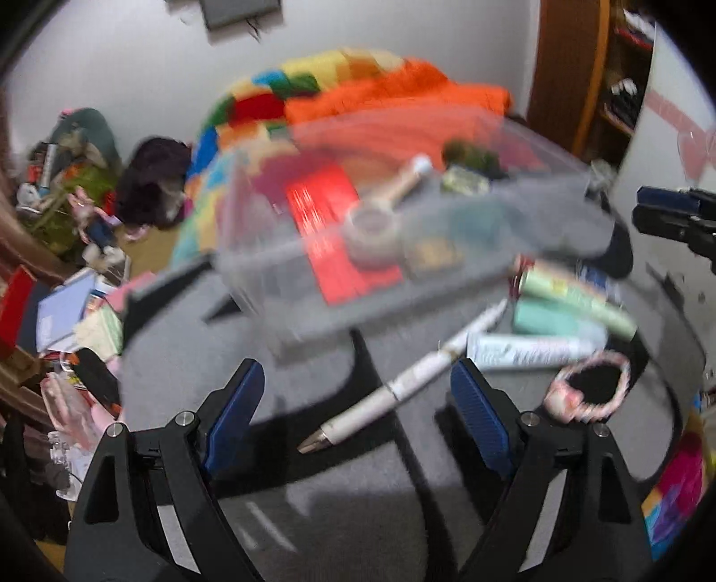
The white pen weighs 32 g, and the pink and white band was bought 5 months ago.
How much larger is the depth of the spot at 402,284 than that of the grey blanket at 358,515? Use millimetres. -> 58 mm
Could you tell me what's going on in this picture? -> Black gripper fingers with blue pads reach over a grey and black patterned surface holding a white pen, a clear plastic bin and some small items, in a cluttered room with a colourful blanket behind.
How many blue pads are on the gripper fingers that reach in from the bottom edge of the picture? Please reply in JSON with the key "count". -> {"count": 2}
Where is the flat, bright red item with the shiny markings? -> It is inside the clear plastic bin.
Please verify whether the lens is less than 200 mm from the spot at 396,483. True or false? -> true
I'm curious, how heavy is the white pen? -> The white pen weighs 32 g.
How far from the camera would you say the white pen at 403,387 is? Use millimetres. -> 129 mm
